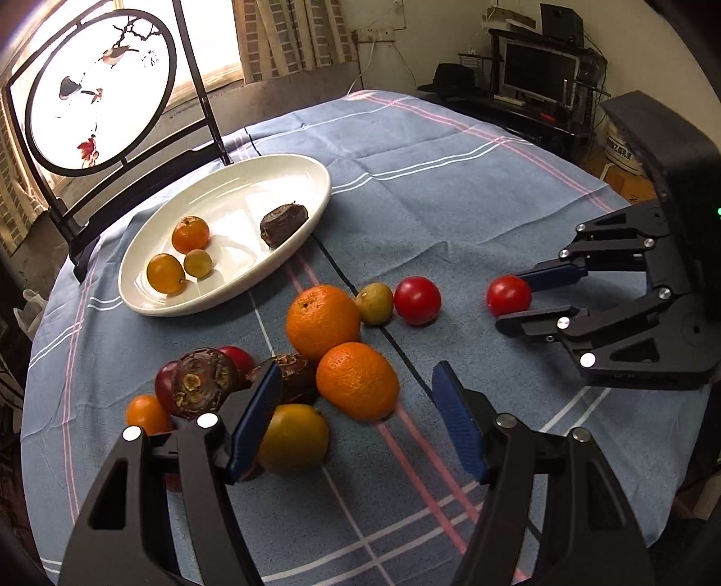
**Question:** Estimate depth: the red tomato located at [417, 298]. Measure in centimetres. Just the number.
**Answer:** 16.4

**Question:** Give the depth of the orange located at [354, 377] relative to the camera. Measure in centimetres. Just the number.
**Answer:** 12.4

**Question:** Work out how far the white plate located at [234, 198] is from the camera's viewpoint. Measure in centimetres. Just the number.
**Answer:** 31.4

**Question:** Determine whether the orange located at [354, 377] is narrower than 7 cm. Return a boolean.
**Answer:** true

**Question:** How wide does the hand have to open to take the red tomato located at [417, 298]? Measure in centimetres. Just the number.
**Answer:** 3.0

